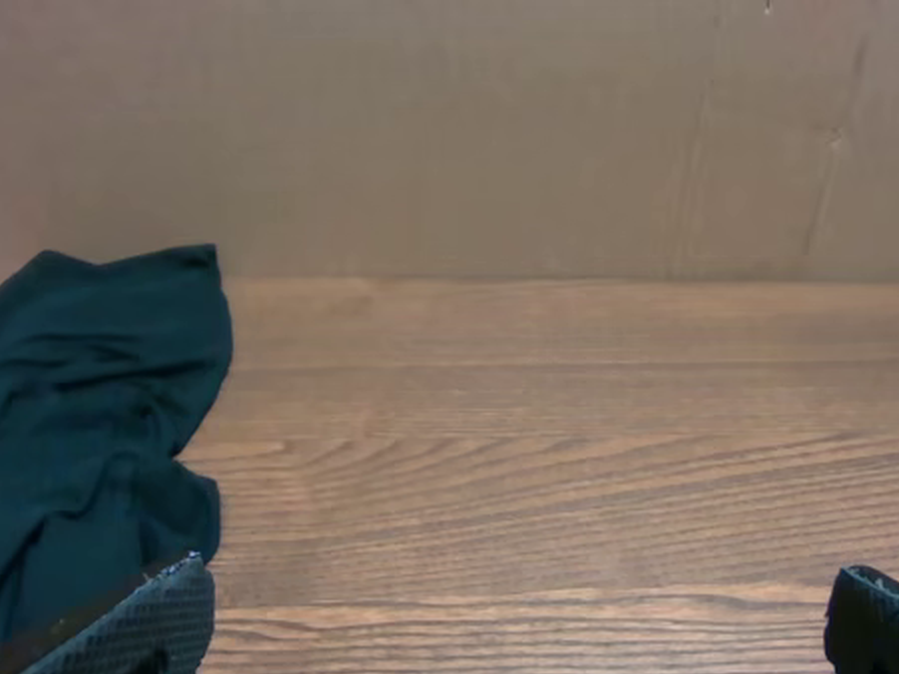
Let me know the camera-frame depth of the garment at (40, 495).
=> 29.3 centimeters
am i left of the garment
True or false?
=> false
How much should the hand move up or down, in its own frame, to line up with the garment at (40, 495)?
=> 11.2 centimeters down
